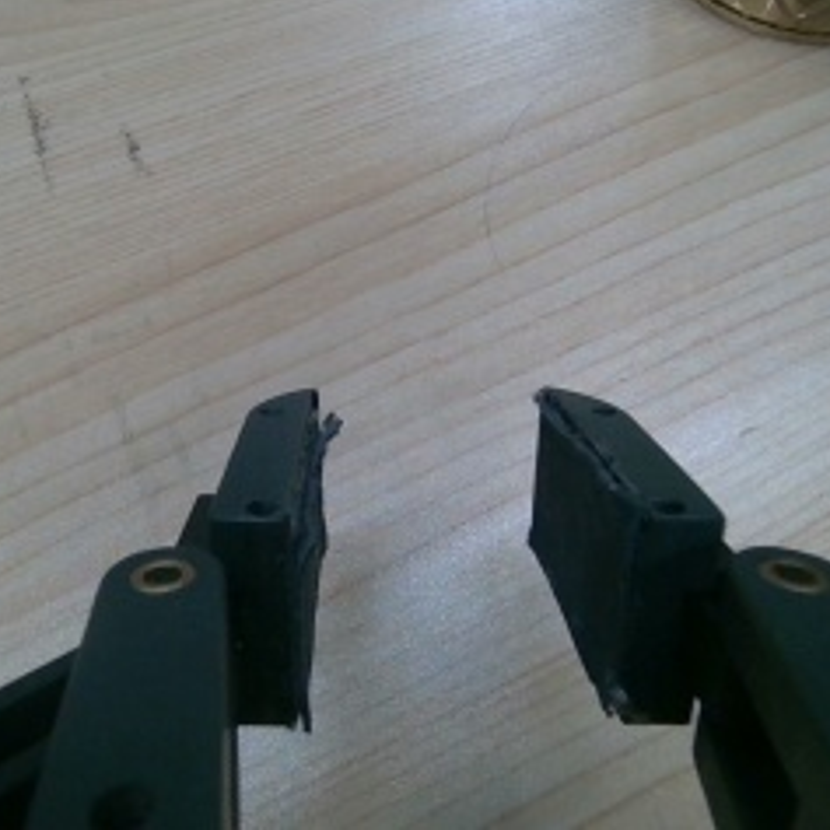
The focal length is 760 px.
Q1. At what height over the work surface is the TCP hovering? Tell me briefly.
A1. I'd estimate 24 mm.

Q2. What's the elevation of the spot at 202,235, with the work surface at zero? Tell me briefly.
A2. Its height is 0 mm.

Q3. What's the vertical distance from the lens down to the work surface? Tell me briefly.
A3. It's 128 mm up.

